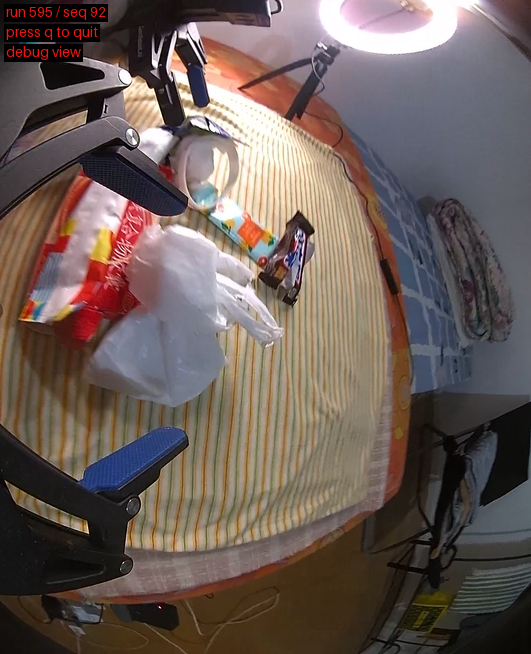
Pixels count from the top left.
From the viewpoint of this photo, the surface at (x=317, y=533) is 20.9cm away.
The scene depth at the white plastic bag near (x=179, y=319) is 13.5cm.
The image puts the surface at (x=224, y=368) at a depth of 19.0cm.
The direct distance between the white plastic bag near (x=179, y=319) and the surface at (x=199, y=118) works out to 17.5cm.
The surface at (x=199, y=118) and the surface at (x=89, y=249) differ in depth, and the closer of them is the surface at (x=89, y=249).
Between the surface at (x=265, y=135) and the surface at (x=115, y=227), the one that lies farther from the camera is the surface at (x=265, y=135).
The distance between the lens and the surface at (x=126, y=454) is 7.6cm.
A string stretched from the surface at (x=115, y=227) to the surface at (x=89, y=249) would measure 2.3cm.
